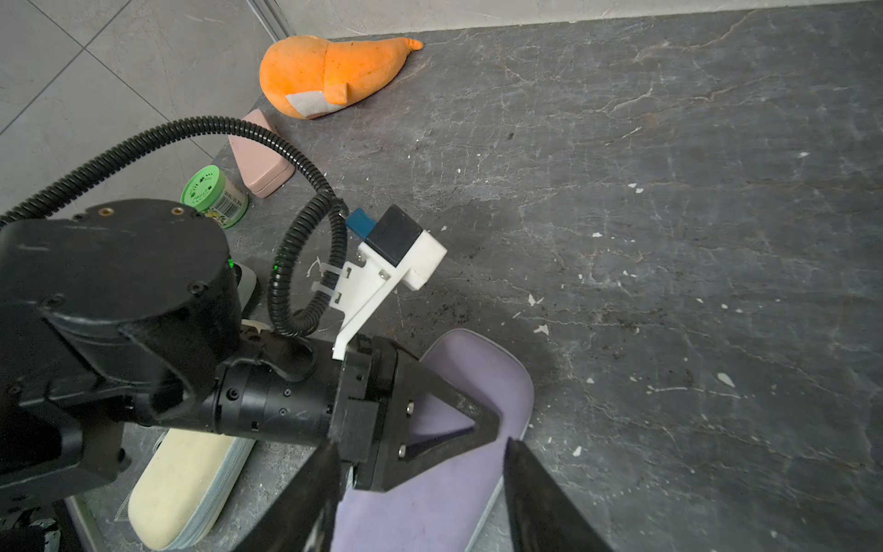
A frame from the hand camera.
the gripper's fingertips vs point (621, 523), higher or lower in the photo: Higher
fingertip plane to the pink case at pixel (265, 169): 14.6 inches
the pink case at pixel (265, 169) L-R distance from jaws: Left 8.7 inches
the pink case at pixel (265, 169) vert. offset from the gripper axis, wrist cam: Up 0.9 inches
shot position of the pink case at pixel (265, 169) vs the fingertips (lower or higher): Higher
